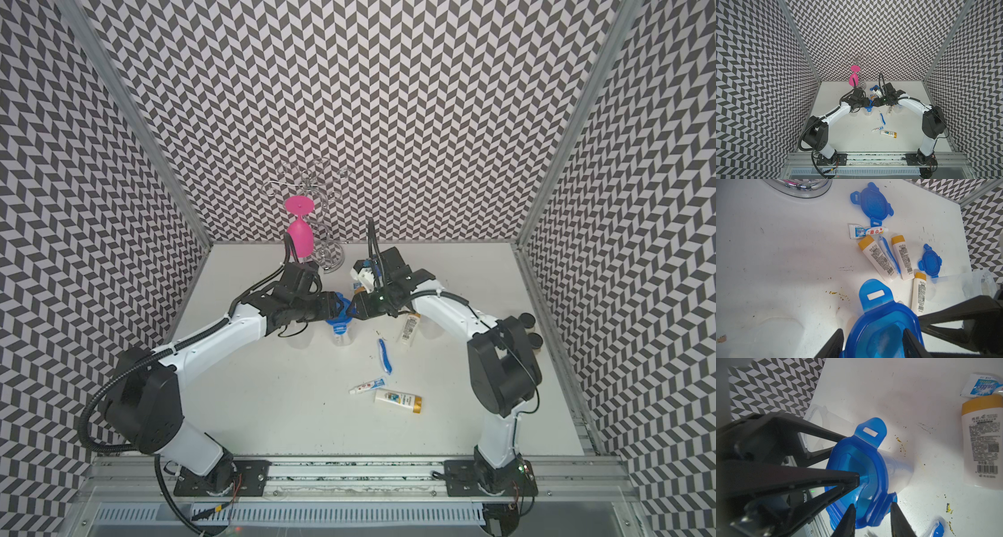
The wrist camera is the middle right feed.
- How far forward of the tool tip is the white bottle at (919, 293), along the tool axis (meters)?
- ~0.170 m.
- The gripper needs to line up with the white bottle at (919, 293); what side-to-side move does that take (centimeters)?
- 14.2 cm to the right.
